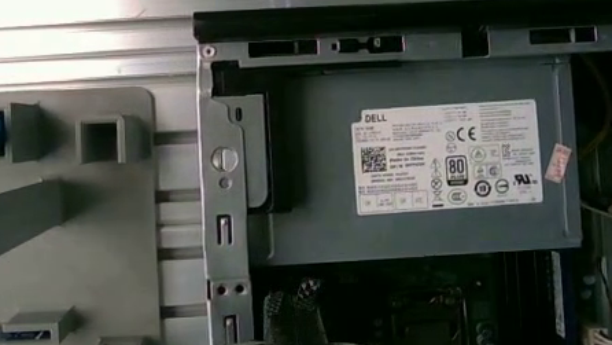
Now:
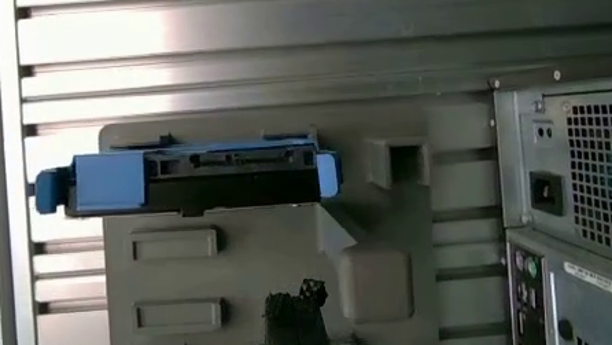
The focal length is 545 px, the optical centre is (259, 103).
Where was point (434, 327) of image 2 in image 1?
[156, 306]
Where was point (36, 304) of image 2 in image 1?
out of view
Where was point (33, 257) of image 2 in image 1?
out of view
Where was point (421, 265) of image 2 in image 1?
[143, 245]
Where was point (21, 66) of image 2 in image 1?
out of view
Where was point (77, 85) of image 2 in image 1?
out of view
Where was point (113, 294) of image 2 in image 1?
out of view
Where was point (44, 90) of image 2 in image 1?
out of view
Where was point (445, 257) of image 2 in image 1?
[170, 238]
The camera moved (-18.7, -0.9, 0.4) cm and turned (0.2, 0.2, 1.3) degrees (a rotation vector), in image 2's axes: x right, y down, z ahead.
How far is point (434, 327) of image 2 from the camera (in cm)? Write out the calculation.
Match in image 1: (156, 306)
Lens distortion: small
Without the rotation = (156, 306) rotated by (-0.2, -0.2, -1.3) degrees = (159, 311)
Parallax in x = 159 − 434 = -275 px
Pixels from centre = 159 − 259 = -100 px
Depth = (focal length × move right − pixels from centre × move ahead) / parallax = (545 × (-18.7) − (-100) × 0.4) / (-275) = (-10191.5 − (-40)) / (-275) = -10151.5 / (-275) = 36.9 cm
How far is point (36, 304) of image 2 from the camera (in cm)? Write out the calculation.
Match in image 1: out of view, so can't triangulate
Estimated depth ≈ 36.3 cm
